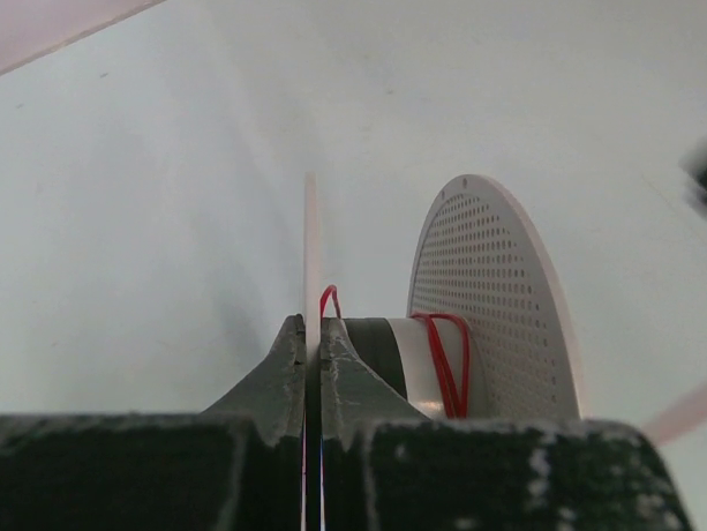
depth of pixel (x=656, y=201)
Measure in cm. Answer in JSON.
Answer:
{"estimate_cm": 43.0}
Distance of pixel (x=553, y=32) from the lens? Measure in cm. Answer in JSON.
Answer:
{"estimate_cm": 49.9}
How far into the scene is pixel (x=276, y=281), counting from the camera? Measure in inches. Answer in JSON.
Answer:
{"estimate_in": 16.8}
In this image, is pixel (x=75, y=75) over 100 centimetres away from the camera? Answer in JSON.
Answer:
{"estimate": false}
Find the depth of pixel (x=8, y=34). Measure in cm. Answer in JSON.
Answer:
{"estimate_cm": 52.3}
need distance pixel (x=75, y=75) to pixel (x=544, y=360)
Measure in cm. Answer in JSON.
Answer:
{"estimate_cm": 58.4}
